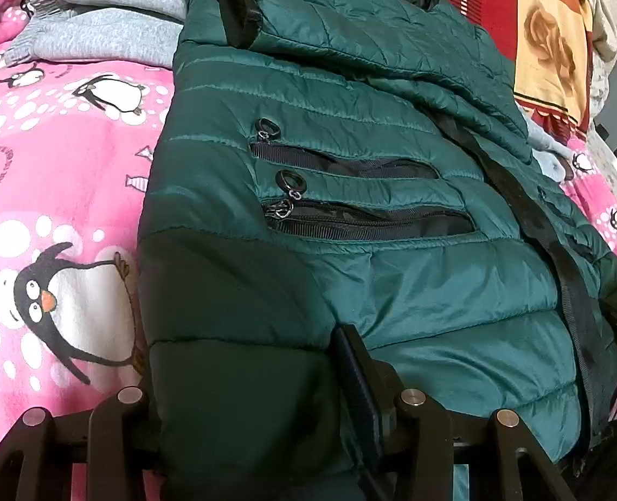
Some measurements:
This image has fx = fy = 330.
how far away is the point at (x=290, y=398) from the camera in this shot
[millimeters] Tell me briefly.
The depth is 84 mm.

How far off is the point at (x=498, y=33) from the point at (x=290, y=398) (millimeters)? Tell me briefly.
Roughly 633 mm in a straight line.

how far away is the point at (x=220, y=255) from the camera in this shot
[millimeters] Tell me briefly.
Looks like 101 mm.

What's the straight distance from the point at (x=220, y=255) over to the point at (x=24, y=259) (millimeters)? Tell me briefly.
79 mm

